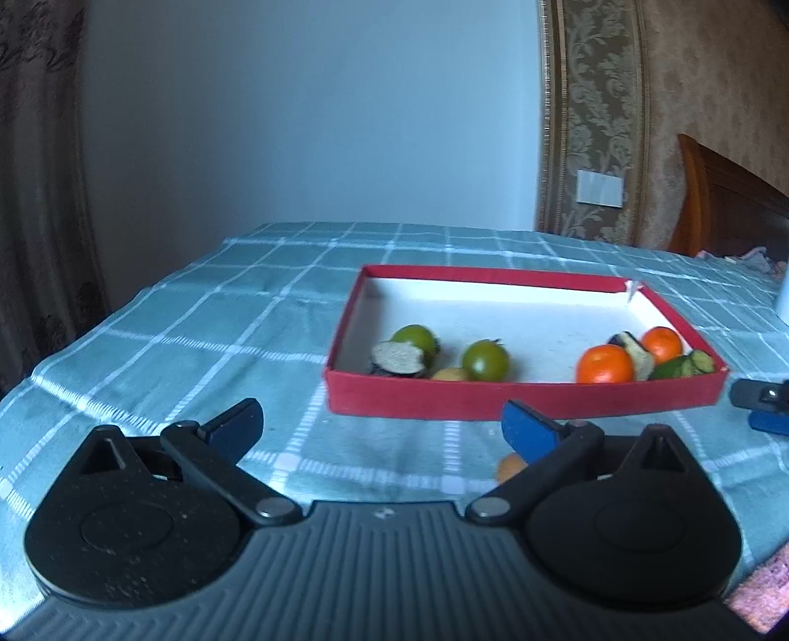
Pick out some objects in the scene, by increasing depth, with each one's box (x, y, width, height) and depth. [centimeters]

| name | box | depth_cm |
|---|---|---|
| green cucumber piece | [650, 356, 43, 24] | 20.1 |
| red box lid | [324, 265, 404, 156] | 21.1 |
| green tomato | [462, 339, 48, 43] | 22.7 |
| green tomato | [390, 324, 49, 43] | 24.7 |
| patterned curtain | [538, 0, 111, 245] | 74.7 |
| white light switch | [576, 170, 48, 38] | 84.4 |

